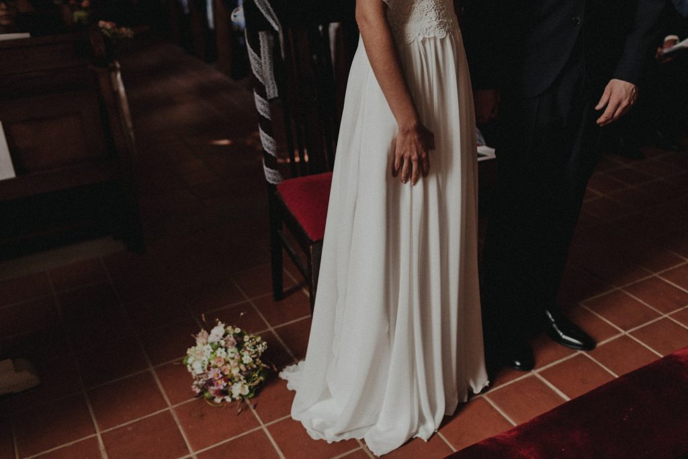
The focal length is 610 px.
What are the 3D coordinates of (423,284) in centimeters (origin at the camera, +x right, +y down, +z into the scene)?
(26, 18, 196)

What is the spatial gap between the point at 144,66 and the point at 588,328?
6.64 metres

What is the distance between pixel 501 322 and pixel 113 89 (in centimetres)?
223

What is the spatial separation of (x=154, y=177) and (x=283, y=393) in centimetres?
256

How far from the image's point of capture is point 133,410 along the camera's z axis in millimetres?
2307

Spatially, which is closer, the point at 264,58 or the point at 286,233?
the point at 264,58

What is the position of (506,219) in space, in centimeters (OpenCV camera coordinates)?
(64, -4, 239)

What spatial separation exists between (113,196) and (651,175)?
3.54 m

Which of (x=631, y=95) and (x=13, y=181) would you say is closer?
(x=631, y=95)

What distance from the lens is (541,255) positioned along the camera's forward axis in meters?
2.48

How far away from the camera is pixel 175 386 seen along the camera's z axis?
7.95 ft

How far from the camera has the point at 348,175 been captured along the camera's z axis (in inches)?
74.8

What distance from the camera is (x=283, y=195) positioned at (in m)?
2.48

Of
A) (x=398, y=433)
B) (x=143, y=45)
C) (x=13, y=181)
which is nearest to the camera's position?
(x=398, y=433)

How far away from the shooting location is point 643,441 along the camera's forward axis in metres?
1.85

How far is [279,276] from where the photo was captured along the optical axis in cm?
288

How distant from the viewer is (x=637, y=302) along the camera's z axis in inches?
113

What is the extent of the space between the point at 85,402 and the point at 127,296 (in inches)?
29.1

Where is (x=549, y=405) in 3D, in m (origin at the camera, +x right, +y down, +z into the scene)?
(0.77, 0.66, 2.27)

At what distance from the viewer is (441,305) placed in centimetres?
200

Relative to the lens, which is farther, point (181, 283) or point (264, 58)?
point (181, 283)

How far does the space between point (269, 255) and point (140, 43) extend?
7.11 meters

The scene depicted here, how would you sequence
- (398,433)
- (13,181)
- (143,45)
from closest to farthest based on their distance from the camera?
(398,433), (13,181), (143,45)
